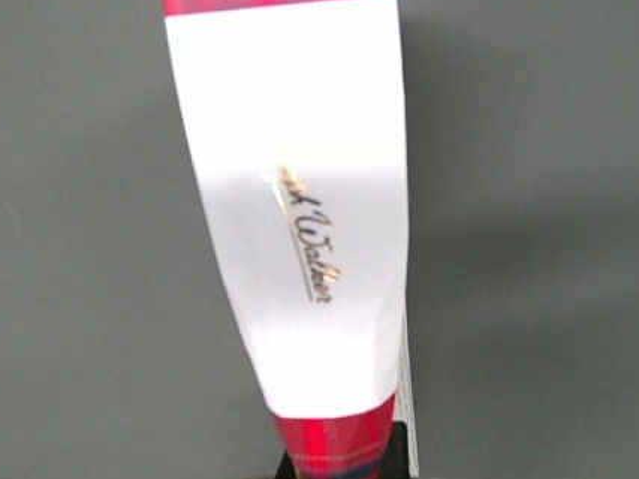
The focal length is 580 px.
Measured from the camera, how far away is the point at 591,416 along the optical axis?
235mm

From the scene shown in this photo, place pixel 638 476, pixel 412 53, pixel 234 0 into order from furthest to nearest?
pixel 638 476 → pixel 412 53 → pixel 234 0

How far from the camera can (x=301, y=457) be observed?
0.111 metres

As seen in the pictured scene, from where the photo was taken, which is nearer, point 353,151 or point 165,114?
point 353,151

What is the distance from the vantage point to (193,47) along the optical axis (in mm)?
96

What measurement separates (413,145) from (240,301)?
121 mm

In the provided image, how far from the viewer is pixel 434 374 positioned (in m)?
0.233

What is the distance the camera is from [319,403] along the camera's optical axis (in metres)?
0.107

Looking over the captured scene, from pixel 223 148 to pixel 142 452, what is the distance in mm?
202

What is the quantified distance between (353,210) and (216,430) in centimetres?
18.0

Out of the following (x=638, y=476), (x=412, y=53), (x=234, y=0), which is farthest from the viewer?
(x=638, y=476)

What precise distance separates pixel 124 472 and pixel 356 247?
0.693ft

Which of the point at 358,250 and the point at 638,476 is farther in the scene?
the point at 638,476

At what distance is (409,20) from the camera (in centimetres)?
19.7

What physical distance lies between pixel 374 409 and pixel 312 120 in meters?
0.054

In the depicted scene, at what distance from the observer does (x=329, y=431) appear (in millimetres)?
108

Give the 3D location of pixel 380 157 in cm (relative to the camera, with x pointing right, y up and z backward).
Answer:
(1.1, 1.4, -9.9)

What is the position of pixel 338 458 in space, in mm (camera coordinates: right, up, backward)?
(4, -42, -109)

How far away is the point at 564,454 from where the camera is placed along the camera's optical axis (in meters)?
0.241

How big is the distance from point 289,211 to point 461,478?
0.639ft

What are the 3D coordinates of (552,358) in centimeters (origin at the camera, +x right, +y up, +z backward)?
(9.6, -4.9, -22.8)

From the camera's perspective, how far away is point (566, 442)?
0.239 metres
